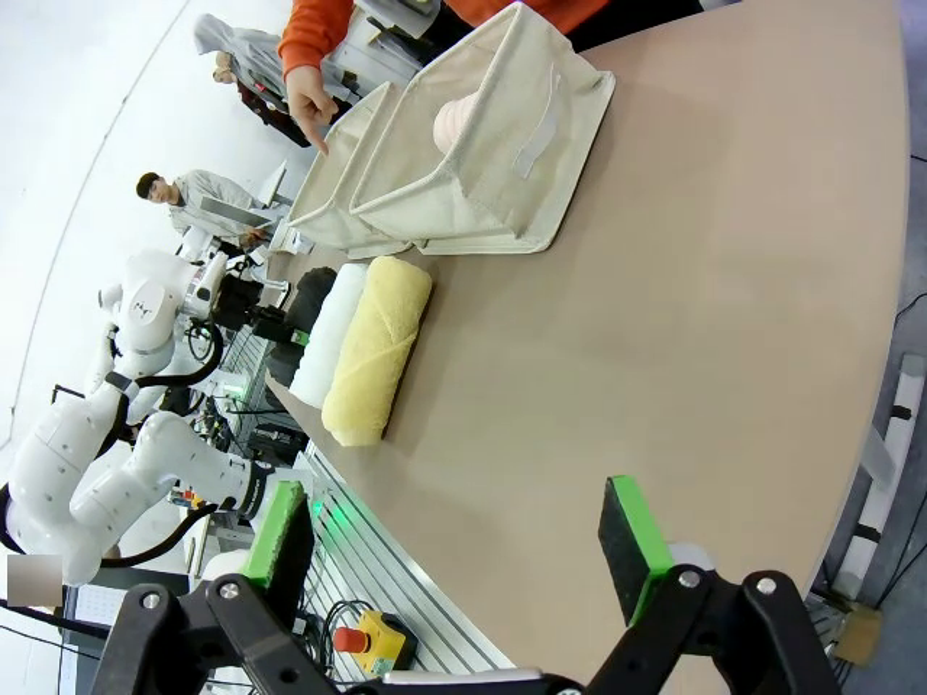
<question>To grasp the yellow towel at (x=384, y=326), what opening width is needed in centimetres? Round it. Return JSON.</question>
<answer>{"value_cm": 8}</answer>
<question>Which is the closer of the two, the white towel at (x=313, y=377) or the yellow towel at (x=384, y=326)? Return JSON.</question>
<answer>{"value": "yellow towel"}</answer>
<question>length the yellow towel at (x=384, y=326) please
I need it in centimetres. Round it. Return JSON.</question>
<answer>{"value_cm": 22}</answer>
